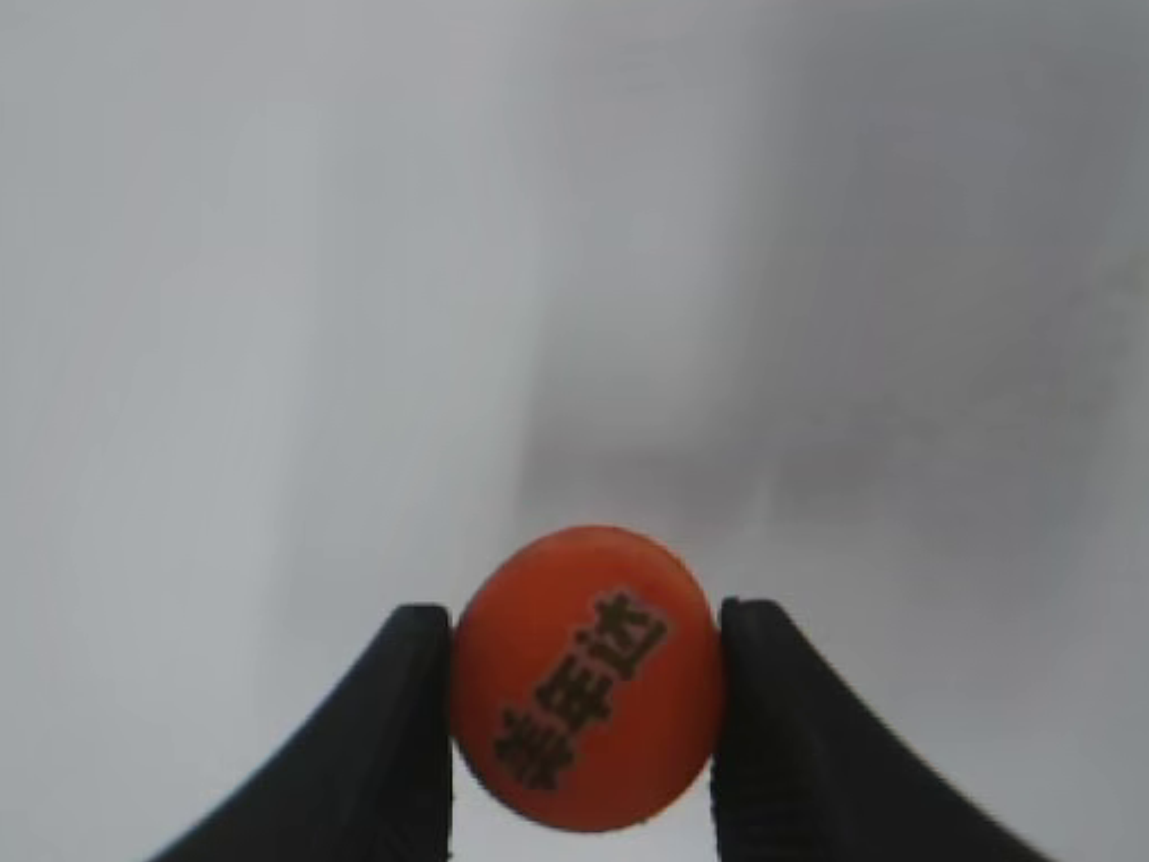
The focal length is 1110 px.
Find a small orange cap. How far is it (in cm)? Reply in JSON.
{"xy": [584, 677], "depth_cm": 11.2}
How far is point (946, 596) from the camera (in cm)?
14.9
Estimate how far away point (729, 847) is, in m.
0.110
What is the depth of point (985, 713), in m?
0.150
